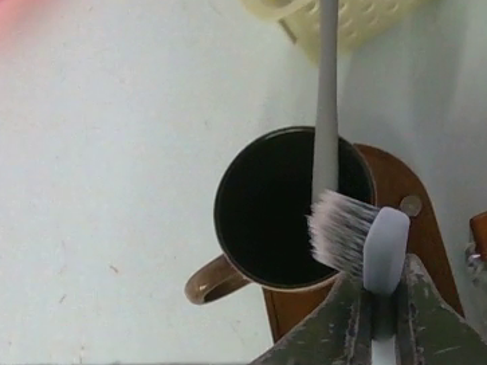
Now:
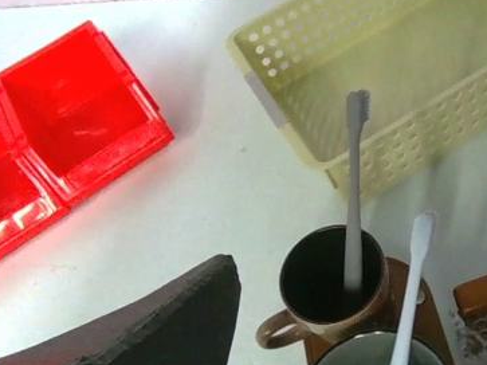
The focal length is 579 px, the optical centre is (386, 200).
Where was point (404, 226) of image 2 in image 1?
[389, 97]
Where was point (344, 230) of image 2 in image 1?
[311, 133]
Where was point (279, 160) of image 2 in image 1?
out of view
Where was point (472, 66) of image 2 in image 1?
out of view
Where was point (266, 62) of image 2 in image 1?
out of view
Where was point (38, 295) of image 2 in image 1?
out of view
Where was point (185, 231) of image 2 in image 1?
[87, 89]
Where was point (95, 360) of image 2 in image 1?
on the gripper
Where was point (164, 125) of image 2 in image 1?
out of view
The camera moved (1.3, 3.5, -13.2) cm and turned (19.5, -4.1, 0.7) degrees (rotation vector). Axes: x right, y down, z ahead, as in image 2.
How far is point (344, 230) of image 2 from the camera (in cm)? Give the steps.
Match in image 1: (311, 133)
Lens distortion: small
Corrected for the turn = (311, 133) rotated by (-19.5, 4.1, -0.7) degrees = (353, 333)
Shift in y = 333 - 230 = 103 px
Pixels from centre = 333 - 200 = 133 px
Depth = (focal length · move down - pixels from centre · move ahead) / shift = (579 · 3.5 - 133 · (-13.2)) / 103 = (2026.5 - (-1755.6)) / 103 = 3782.1 / 103 = 36.7 cm
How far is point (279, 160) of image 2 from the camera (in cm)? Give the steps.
Match in image 1: out of view, so can't triangulate
Depth ≈ 55.8 cm
